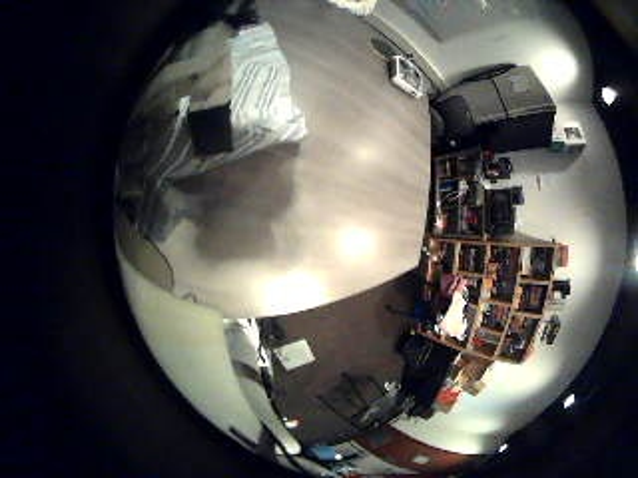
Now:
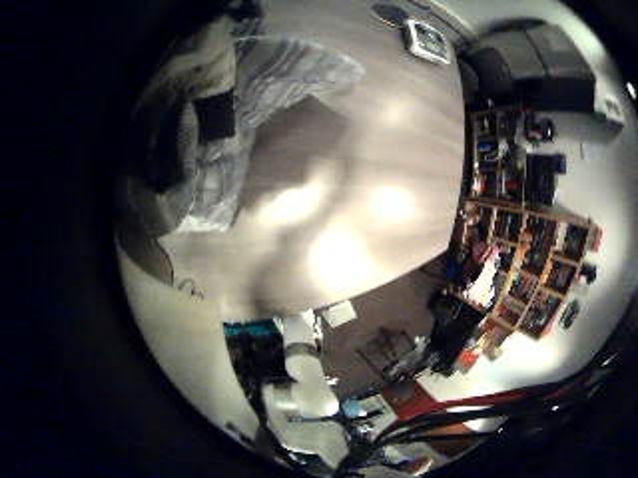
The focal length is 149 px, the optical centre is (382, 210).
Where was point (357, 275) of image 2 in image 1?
[318, 279]
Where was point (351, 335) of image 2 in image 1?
[310, 380]
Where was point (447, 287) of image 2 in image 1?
[415, 328]
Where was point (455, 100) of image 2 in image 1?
[425, 130]
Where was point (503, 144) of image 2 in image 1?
[463, 184]
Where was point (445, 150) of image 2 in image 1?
[416, 169]
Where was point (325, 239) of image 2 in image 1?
[286, 221]
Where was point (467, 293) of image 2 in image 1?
[439, 327]
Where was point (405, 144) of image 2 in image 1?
[380, 149]
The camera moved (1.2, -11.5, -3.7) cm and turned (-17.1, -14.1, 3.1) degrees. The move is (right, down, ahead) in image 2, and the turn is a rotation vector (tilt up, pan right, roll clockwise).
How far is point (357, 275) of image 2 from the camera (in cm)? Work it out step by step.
Same point in image 1: (318, 279)
Lens distortion: too large to triangulate
Depth by eye ≈ 36.7 cm
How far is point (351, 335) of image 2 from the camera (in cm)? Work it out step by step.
Same point in image 1: (310, 380)
Lens distortion: too large to triangulate
Depth by eye ≈ 134.5 cm
